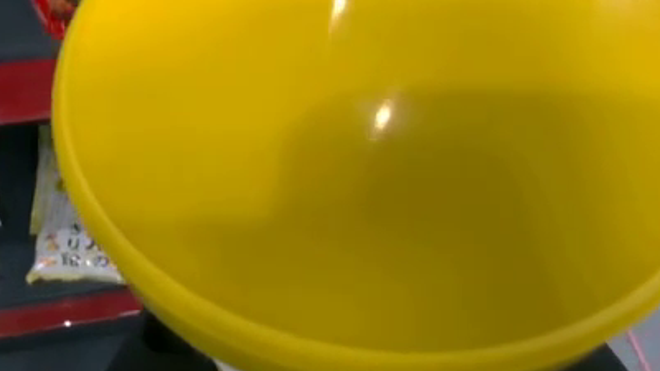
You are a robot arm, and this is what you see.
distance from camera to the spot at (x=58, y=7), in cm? 31.3
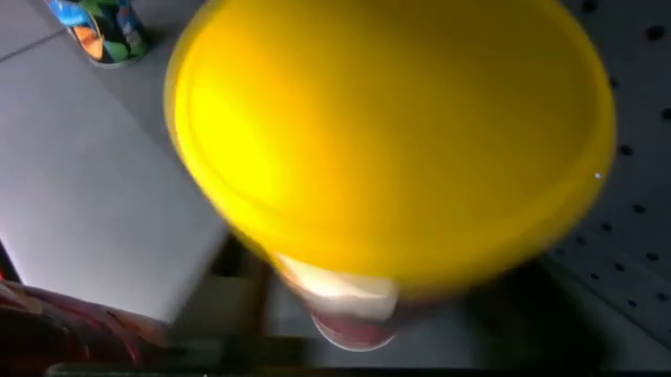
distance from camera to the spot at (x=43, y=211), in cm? 27.2
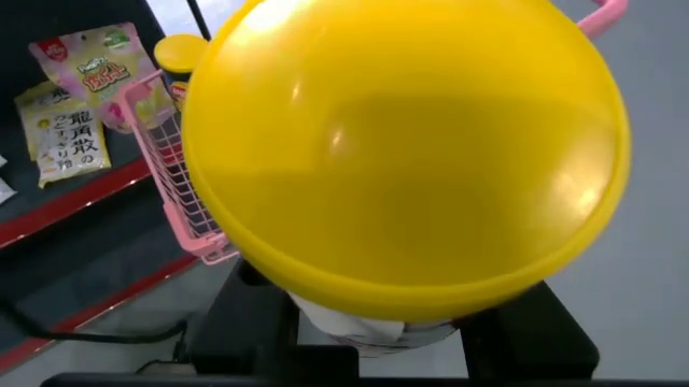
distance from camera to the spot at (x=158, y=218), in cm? 105.5
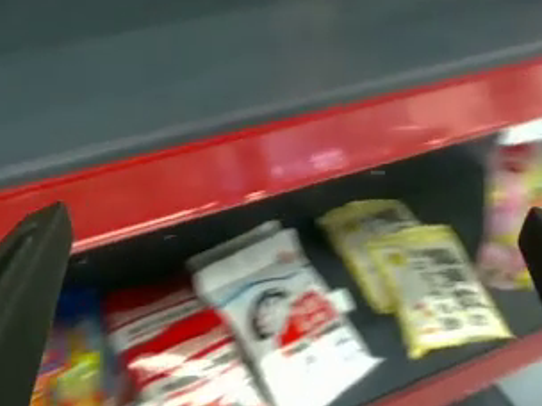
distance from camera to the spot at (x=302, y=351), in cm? 63.2
